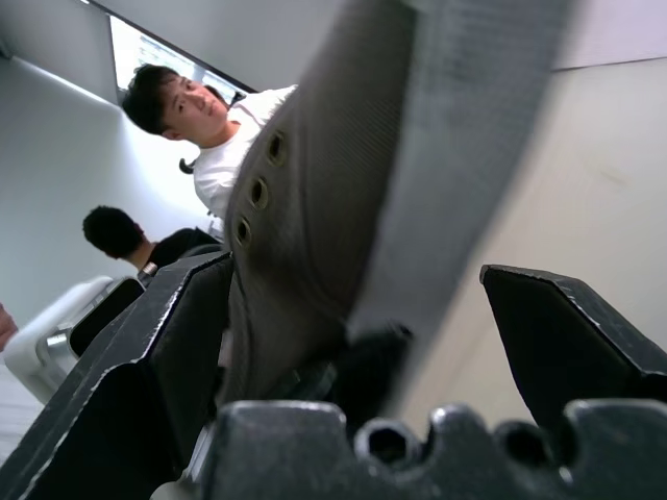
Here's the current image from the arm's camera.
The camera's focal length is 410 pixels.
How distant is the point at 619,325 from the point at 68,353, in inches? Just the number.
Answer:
8
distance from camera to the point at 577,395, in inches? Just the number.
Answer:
3
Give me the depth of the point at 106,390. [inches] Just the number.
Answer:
2
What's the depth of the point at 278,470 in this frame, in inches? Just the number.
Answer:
2
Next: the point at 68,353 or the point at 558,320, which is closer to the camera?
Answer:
point at 558,320
